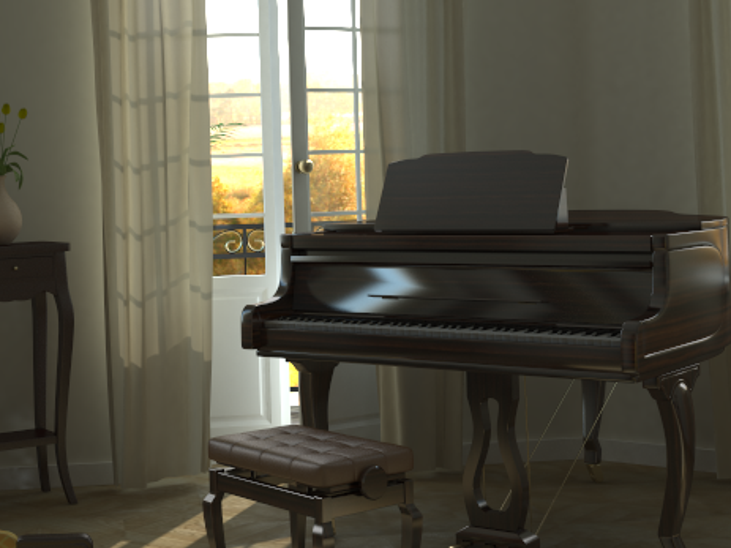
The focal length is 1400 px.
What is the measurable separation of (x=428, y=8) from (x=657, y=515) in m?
2.41

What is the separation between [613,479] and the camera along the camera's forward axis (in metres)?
6.32

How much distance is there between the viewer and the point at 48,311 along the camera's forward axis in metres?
6.27

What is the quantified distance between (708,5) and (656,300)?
7.14 feet

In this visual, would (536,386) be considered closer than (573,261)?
No

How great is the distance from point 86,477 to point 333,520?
1.48 metres

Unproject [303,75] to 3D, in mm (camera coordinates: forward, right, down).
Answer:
(6424, -284, -918)

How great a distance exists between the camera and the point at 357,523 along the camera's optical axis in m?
5.60

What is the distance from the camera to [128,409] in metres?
6.14

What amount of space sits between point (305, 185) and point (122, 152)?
88cm

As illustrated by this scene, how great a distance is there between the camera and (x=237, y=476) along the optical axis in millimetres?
4348

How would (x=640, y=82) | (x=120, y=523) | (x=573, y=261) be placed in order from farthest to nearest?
1. (x=640, y=82)
2. (x=120, y=523)
3. (x=573, y=261)

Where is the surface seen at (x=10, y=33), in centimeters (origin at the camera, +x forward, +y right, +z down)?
(615, -160, -108)

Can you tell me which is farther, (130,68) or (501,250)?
(130,68)

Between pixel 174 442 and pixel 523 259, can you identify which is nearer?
pixel 523 259

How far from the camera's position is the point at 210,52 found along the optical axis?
6.64 metres

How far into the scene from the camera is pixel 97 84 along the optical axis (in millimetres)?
6060

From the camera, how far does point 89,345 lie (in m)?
6.31

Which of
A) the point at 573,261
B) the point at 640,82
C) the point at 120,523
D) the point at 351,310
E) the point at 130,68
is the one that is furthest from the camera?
the point at 640,82

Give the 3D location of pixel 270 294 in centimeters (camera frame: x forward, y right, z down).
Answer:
(675, -46, 10)

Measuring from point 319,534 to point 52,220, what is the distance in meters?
2.76

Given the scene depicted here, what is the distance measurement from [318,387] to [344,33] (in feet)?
6.56

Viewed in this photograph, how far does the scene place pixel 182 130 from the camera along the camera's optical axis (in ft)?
20.4
